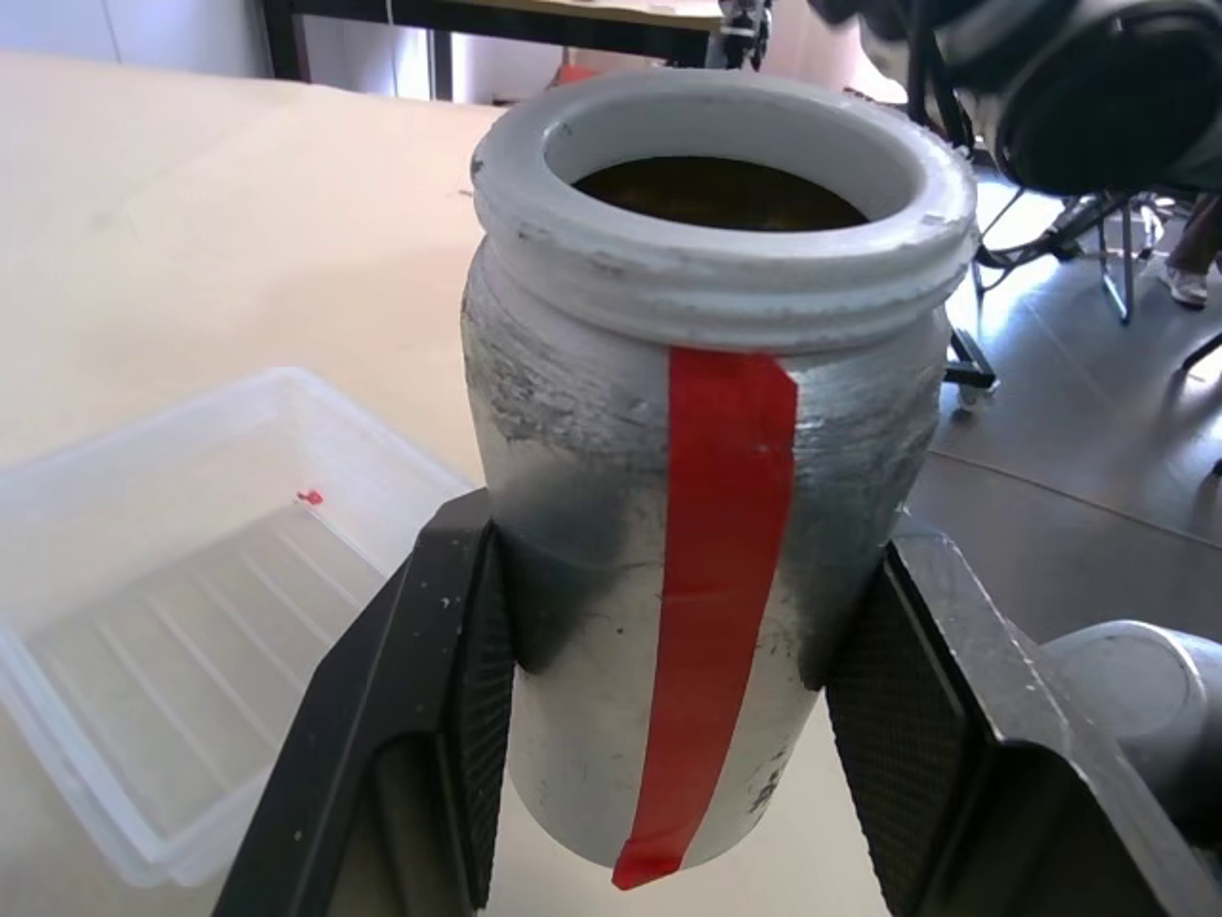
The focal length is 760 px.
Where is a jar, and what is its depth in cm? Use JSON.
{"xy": [718, 262], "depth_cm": 5.2}
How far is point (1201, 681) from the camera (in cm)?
31.9
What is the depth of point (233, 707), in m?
0.18
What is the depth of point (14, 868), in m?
0.14
